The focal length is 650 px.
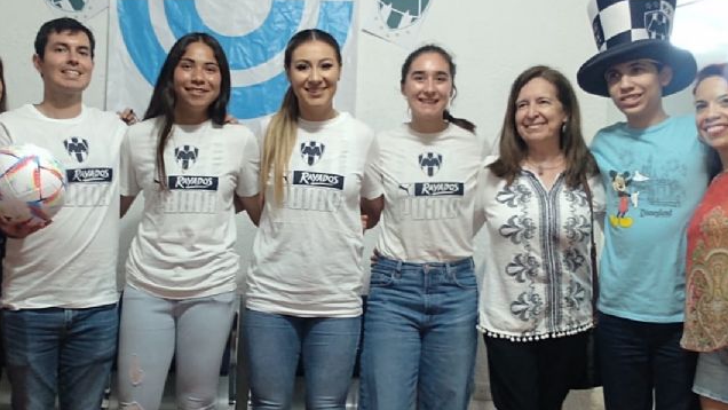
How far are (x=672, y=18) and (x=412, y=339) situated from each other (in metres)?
1.34

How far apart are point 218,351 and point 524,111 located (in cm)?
120

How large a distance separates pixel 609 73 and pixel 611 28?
0.53ft

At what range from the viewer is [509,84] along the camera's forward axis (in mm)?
2937

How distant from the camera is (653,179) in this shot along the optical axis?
6.58 ft

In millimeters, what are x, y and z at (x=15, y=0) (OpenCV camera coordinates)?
(-1556, -912, 2696)

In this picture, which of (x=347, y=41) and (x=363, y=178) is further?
(x=347, y=41)

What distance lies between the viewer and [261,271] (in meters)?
1.97

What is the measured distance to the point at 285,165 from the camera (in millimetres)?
1967

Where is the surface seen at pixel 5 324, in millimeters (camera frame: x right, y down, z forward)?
(-1082, 363, 1864)

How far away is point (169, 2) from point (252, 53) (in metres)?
0.43

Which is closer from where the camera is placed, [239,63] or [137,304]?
[137,304]

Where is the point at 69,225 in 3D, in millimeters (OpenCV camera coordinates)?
(-889, 62, 1872)

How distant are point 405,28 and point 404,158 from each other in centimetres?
98

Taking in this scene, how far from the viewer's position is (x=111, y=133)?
1977mm

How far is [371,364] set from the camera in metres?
2.05

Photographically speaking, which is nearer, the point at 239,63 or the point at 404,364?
the point at 404,364

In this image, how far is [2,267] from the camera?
6.28ft

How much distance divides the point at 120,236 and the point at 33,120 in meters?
1.05

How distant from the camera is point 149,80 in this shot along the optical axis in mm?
2768

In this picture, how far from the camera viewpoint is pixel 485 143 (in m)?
2.25
